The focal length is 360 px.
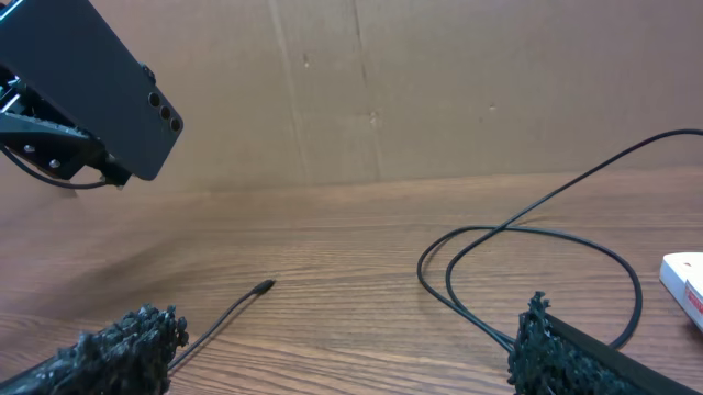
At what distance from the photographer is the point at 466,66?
0.54 metres

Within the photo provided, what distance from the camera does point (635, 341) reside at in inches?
10.97

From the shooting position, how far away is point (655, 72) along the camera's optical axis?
0.48 meters

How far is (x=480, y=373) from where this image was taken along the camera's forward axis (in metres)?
0.28

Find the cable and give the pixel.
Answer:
(454, 304)

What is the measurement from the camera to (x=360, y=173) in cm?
66.6

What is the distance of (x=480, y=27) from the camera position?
20.21 inches

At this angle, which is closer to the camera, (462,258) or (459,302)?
(459,302)

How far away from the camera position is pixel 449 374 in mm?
283

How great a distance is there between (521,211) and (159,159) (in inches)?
17.30

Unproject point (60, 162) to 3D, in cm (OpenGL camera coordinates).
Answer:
(-24.5, 2.8, -30.1)

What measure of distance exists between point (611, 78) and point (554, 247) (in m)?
0.28

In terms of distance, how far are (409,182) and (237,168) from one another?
1.165 feet

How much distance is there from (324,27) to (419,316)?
463 mm

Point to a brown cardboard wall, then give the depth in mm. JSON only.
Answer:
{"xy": [441, 89], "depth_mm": 565}

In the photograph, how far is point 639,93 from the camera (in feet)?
1.62

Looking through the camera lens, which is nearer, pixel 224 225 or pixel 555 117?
pixel 555 117

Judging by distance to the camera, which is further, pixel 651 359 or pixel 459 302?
pixel 459 302

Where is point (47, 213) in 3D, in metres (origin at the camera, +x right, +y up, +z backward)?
(-0.733, -0.043, -0.859)
